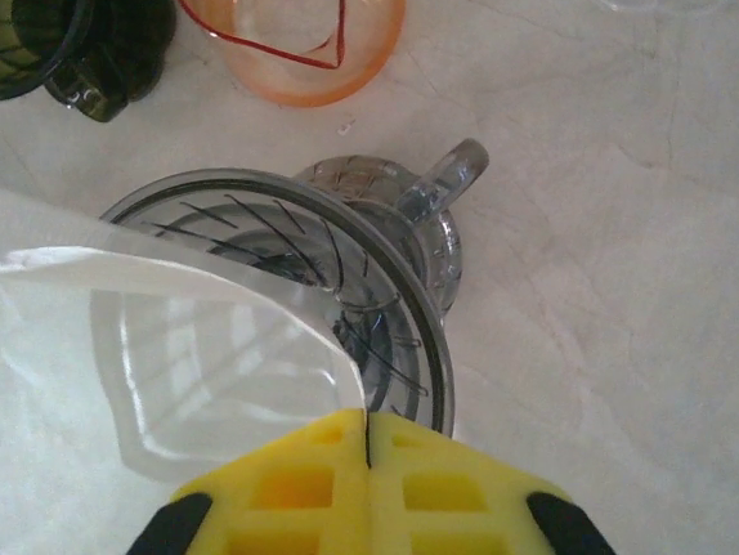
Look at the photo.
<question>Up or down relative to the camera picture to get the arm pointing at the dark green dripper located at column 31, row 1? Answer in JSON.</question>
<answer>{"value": "up"}</answer>
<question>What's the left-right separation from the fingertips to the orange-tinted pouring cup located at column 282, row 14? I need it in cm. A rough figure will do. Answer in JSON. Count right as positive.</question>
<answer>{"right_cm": -4}</answer>
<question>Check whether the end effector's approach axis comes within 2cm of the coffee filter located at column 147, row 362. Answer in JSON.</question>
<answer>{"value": false}</answer>
